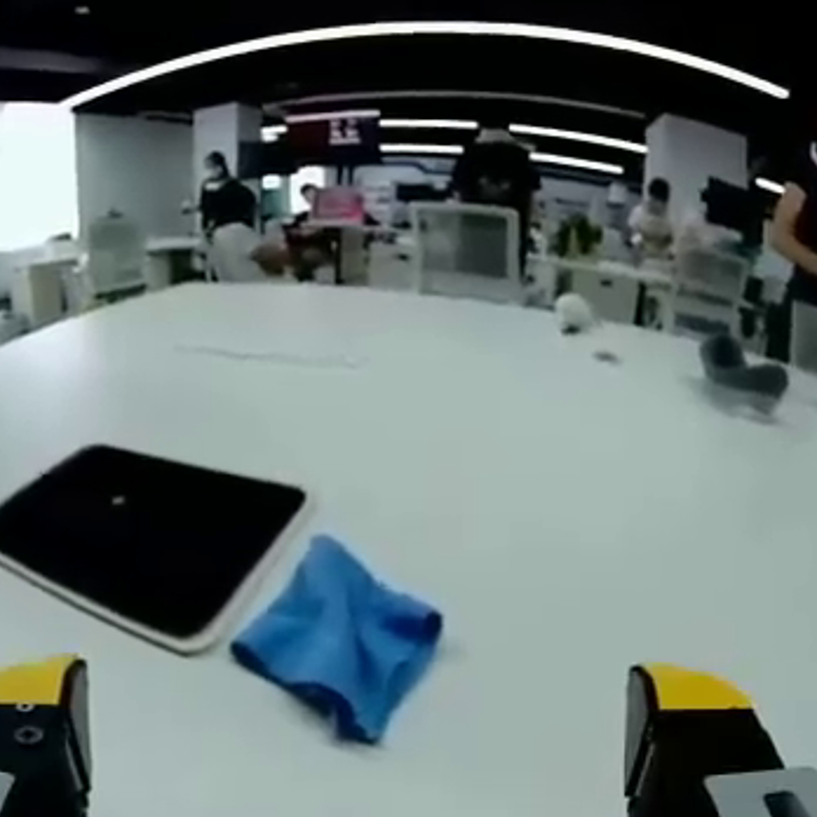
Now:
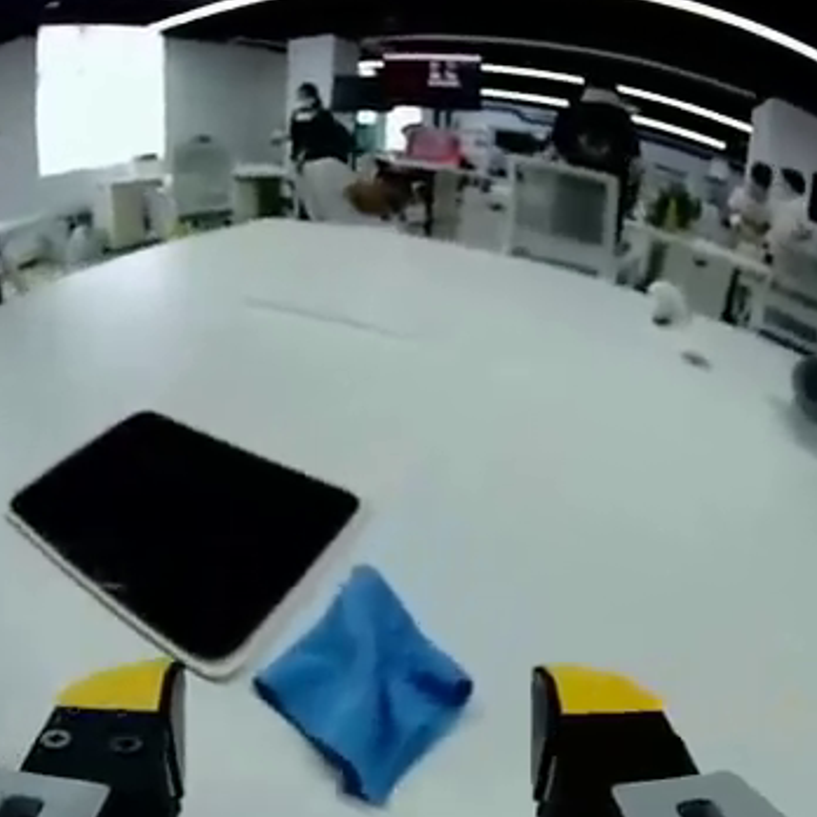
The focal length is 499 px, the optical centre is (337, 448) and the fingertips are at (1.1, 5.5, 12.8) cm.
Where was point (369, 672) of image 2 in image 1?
[342, 624]
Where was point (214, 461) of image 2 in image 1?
[166, 477]
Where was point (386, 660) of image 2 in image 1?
[356, 612]
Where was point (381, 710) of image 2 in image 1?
[359, 657]
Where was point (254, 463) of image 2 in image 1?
[204, 475]
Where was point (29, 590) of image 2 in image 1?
out of view
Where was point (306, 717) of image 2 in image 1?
[286, 673]
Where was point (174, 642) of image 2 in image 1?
[146, 625]
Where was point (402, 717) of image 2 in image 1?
[380, 660]
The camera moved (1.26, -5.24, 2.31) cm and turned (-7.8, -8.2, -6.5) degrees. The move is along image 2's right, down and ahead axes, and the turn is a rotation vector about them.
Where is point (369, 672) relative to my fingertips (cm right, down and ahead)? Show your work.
In image 1: (342, 624)
Lens distortion: too large to triangulate
Estimated depth ≈ 21.3 cm
Right of the camera ≈ 1.5 cm
Down from the camera ≈ 10.3 cm
From the fingertips = (right, down, depth) − fingertips = (1.5, 10.3, 21.3) − (1.1, 5.5, 12.8) = (0.4, 4.8, 8.5) cm
Between the fingers? no
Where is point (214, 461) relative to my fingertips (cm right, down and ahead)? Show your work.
In image 1: (166, 477)
Lens distortion: small
Without the rotation = (166, 477) rotated by (7.8, 8.2, 6.5) degrees = (244, 394)
Shift in y = 394 − 461 = -67 px
Pixels from centre = 394 − 448 = -54 px
Depth = (focal length × move down − pixels from centre × move ahead) / shift = (499 × (-5.24) − (-54) × 2.31) / (-67) = (-2614.76 − (-124.74)) / (-67) = -2490.02 / (-67) = 37.2 cm
Right of the camera ≈ -9.4 cm
Down from the camera ≈ 1.0 cm
From the fingertips = (right, down, depth) − fingertips = (-9.4, 1.0, 37.2) − (1.1, 5.5, 12.8) = (-10.5, -4.5, 24.4) cm
Between the fingers? no
